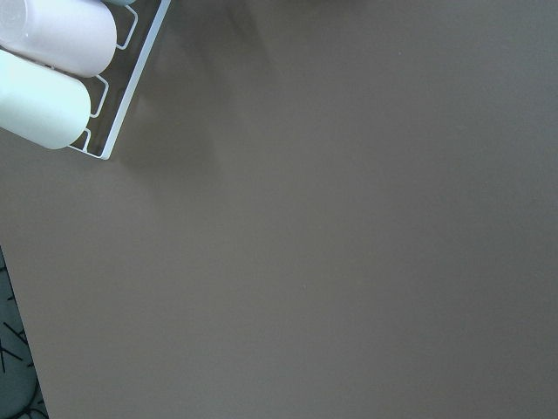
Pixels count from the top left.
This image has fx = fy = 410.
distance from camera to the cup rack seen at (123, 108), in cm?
Somewhere near 46.8 cm.
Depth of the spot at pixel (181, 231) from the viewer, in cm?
45.7 cm, roughly.
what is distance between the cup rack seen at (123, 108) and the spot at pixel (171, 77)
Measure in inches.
2.6 in
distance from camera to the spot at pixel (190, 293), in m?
0.452 m.
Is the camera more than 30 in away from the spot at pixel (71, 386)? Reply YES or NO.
NO
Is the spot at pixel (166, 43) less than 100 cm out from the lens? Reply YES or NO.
YES
